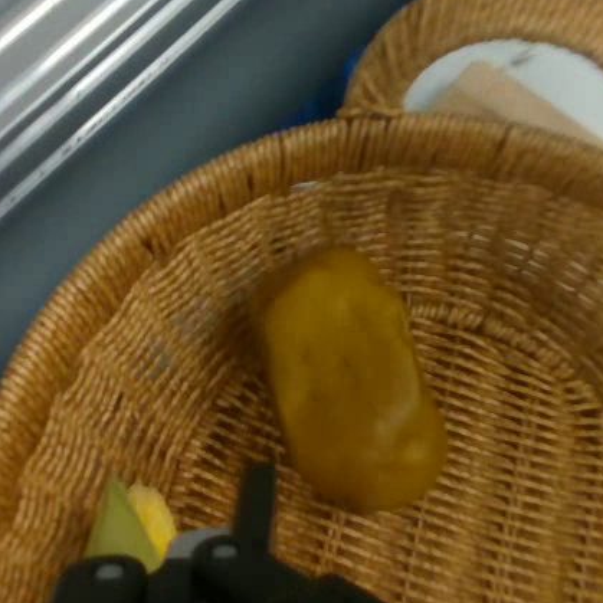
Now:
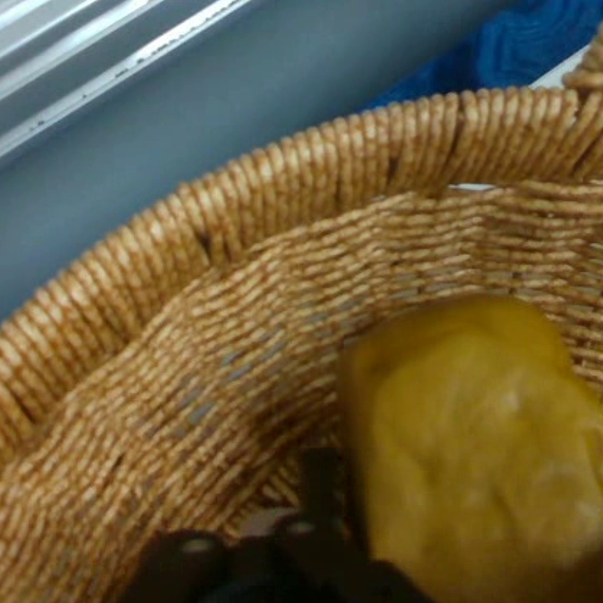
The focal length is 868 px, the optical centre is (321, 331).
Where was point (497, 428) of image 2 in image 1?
[334, 305]
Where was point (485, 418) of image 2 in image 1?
[327, 301]
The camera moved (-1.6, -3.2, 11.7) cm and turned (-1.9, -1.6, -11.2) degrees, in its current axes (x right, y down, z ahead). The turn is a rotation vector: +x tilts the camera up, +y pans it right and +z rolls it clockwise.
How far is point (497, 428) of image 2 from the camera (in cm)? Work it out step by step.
Match in image 1: (334, 305)
Lens distortion: small
Corrected for the turn = (334, 305) rotated by (1.9, 1.6, 11.2) degrees = (366, 282)
Parallax in y = 282 - 428 = -146 px
Pixels from centre = 282 - 331 = -49 px
Depth = (focal length × move down - pixels from centre × move ahead) / parallax = (868 × (-3.2) - (-49) × 11.7) / (-146) = (-2777.6 - (-573.3)) / (-146) = -2204.3 / (-146) = 15.1 cm
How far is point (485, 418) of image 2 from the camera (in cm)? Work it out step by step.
Match in image 1: (327, 301)
Lens distortion: small
Corrected for the turn = (327, 301) rotated by (1.9, 1.6, 11.2) degrees = (360, 276)
Parallax in y = 276 - 418 = -142 px
Pixels from centre = 276 - 331 = -55 px
Depth = (focal length × move down - pixels from centre × move ahead) / parallax = (868 × (-3.2) - (-55) × 11.7) / (-142) = (-2777.6 - (-643.5)) / (-142) = -2134.1 / (-142) = 15.0 cm
